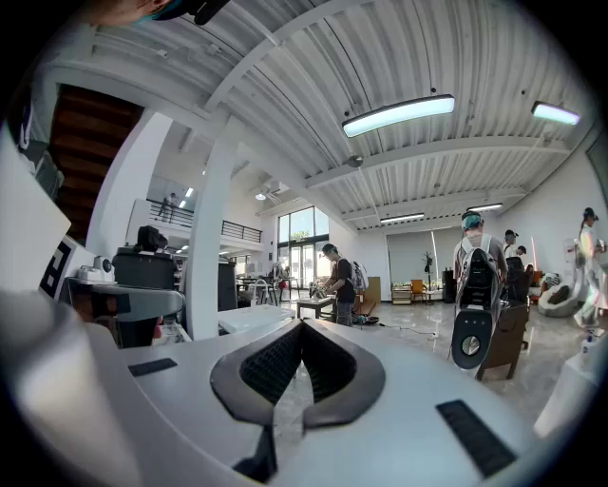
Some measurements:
Query: Give the 3D distance separating point (220, 299) and point (194, 185). I need it in m.
Result: 6.14m
Query: Give the depth of point (336, 193) relative to the camera. I need it in m.
Result: 2.96m
Query: Which of these is closer to the viewer: point (323, 137) or point (250, 313)?
Result: point (250, 313)
Query: As seen in the photo, which lies farther from the camera: point (397, 161) or point (372, 285)?
Result: point (372, 285)
Query: Of point (194, 185) and point (220, 299), which has the smaller depth?
Result: point (220, 299)
Query: How far are point (372, 285) and point (250, 313) from each other in m?
Result: 4.26m
